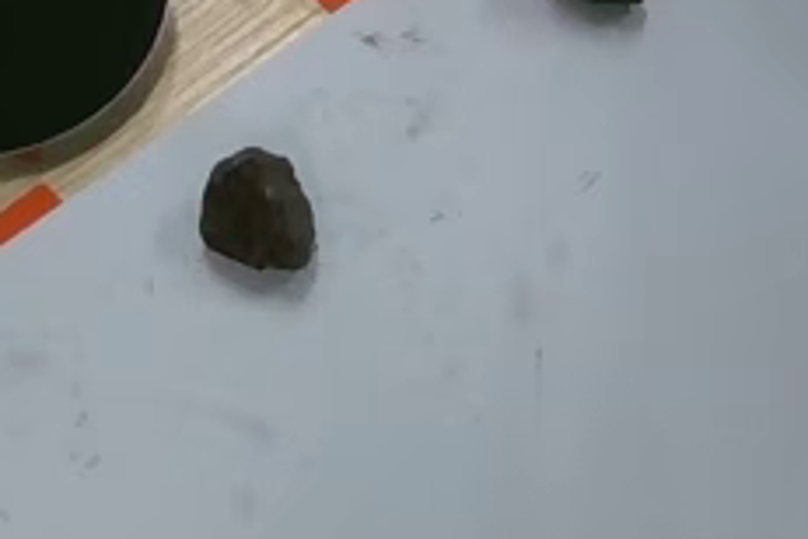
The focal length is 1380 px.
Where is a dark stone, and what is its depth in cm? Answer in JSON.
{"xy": [253, 218], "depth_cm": 30.8}
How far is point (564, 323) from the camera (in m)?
0.31
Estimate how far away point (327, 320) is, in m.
0.31
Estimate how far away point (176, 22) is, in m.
0.35
